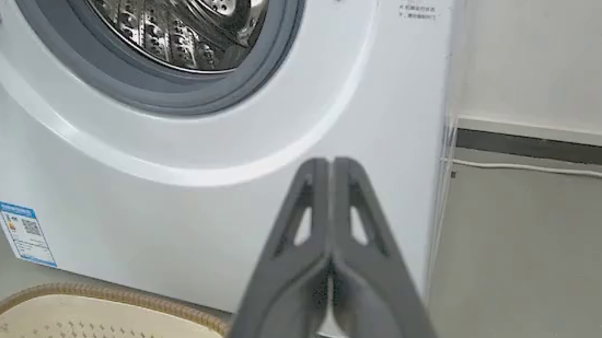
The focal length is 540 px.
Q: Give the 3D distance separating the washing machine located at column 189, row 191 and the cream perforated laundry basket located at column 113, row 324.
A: Around 16.7 cm
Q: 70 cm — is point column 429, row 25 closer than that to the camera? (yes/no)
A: Yes
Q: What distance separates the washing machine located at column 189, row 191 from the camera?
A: Around 60.9 cm
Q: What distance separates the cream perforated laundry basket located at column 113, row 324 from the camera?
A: Around 60.7 cm
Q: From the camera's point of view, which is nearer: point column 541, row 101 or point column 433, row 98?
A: Point column 433, row 98
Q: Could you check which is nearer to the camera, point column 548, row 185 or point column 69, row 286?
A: Point column 69, row 286
